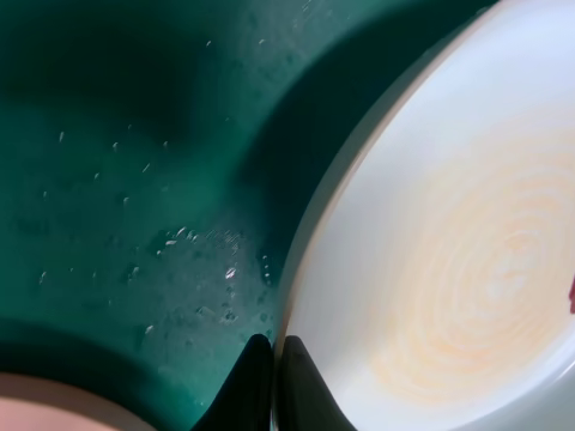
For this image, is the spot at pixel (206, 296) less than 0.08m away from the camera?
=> no
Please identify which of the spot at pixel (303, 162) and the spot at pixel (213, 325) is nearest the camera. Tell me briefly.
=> The spot at pixel (303, 162) is in front.
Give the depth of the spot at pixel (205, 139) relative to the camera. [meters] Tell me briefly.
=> About 0.116m.
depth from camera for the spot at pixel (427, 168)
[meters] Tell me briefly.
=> I'd estimate 0.101m.
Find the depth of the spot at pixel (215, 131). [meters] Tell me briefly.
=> Around 0.116m.
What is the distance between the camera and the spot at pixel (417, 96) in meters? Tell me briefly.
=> Depth: 0.095m.
